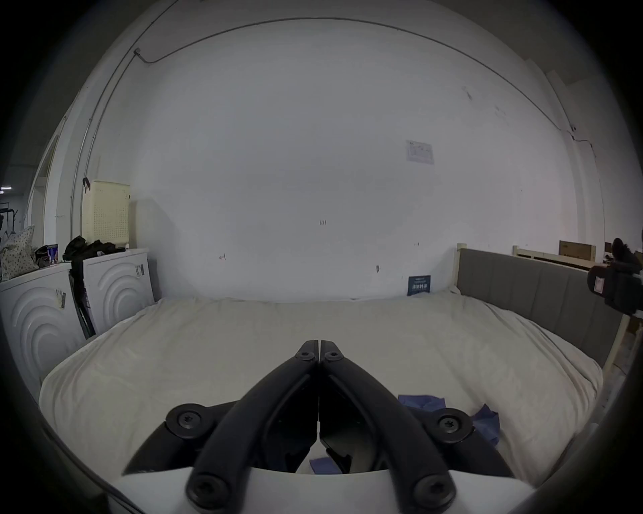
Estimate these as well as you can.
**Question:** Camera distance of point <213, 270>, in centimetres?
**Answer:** Depth: 111.6 cm.

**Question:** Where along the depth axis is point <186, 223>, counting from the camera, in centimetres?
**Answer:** The camera is 107.1 cm from point <186, 223>.

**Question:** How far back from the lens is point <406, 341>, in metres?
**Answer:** The camera is 0.607 m from point <406, 341>.

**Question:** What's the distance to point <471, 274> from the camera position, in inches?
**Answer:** I'd estimate 36.7 in.

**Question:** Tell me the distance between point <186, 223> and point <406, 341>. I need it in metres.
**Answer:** It's about 1.422 m.

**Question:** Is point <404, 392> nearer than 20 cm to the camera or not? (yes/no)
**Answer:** no

